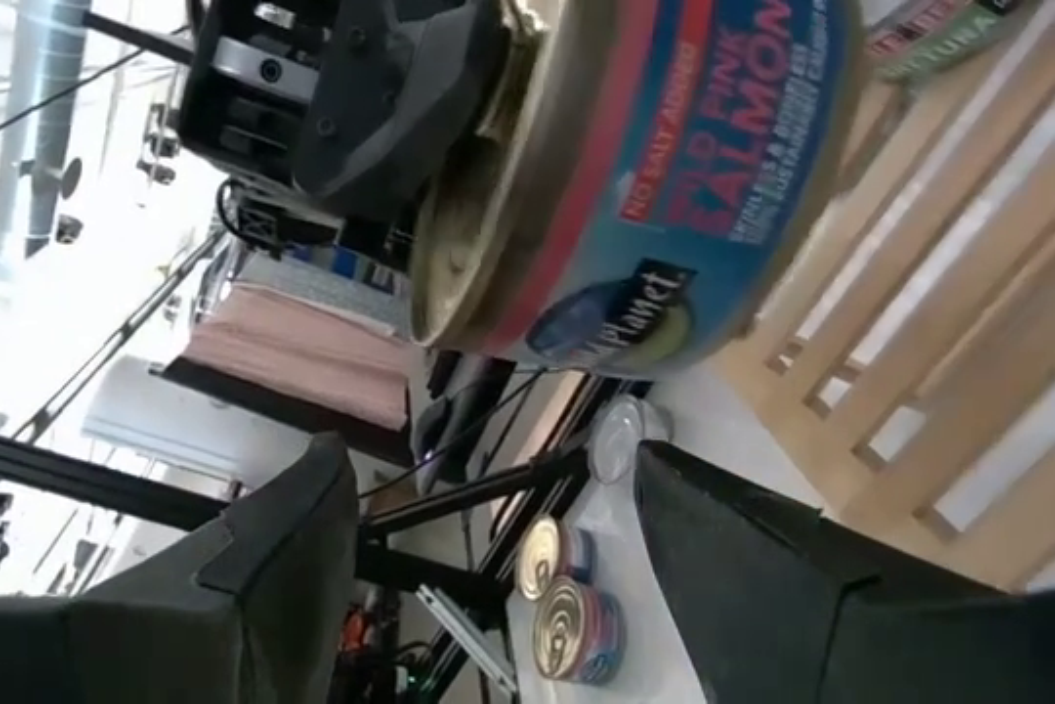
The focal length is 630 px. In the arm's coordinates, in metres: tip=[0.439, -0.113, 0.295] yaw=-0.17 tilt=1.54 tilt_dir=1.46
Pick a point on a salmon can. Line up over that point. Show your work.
Salmon can: at (614, 221)
Where the gripper would land: (1036, 672)
Error right in the image ~ 0.045 m (measured parallel to the ground, though from here the point appears left of the landing spot)
Error up in the image ~ -0.008 m (measured parallel to the ground, though from here the point appears above the landing spot)
Image right, in the arm's axes = (cos(yaw), sin(yaw)) = (cos(-0.17), sin(-0.17)) = (0.986, -0.169)
Image up, in the arm's axes = (-sin(yaw), cos(yaw)) = (0.169, 0.986)
Move = error right * image right + error up * image up = 0.045 * (0.986, -0.169) + (-0.008) * (0.169, 0.986) = (0.043, -0.015) m
New position = tip + move = (0.439, -0.113) + (0.043, -0.015) = (0.482, -0.128) m
Length of the move = sqrt(0.043**2 + (-0.015)**2) = 0.046 m
Lined up already (within 0.02 m)? 0.046 >= 0.02, so no
